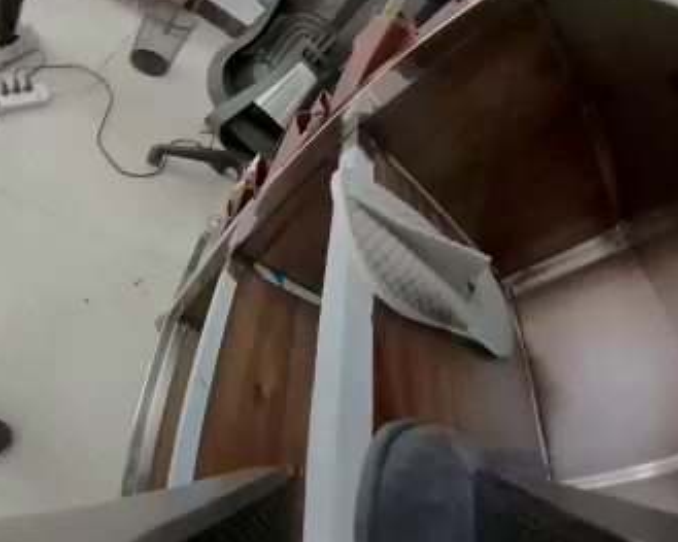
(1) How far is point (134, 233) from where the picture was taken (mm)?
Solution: approximately 936 mm
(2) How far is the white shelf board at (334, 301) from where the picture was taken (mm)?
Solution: approximately 193 mm
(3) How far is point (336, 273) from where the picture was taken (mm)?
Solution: approximately 207 mm
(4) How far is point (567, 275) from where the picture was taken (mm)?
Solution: approximately 435 mm
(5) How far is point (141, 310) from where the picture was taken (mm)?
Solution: approximately 828 mm
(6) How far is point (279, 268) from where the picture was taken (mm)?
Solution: approximately 503 mm
